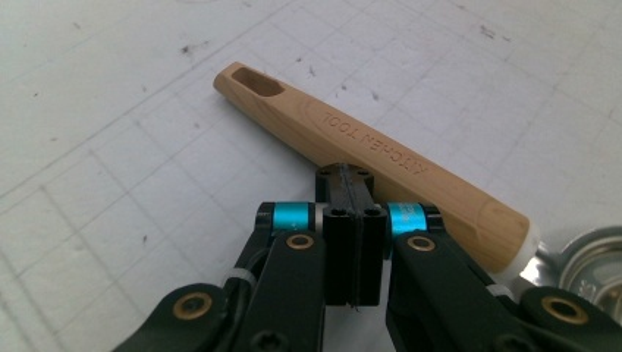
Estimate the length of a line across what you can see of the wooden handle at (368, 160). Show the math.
True size ≈ 12.4 cm
Edges: (220, 72), (530, 258)
Size in pixels = √((530 − 220)² + (258 − 72)²) = 362 px
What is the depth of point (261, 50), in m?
0.148
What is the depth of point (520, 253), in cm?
8.9
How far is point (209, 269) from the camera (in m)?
0.103
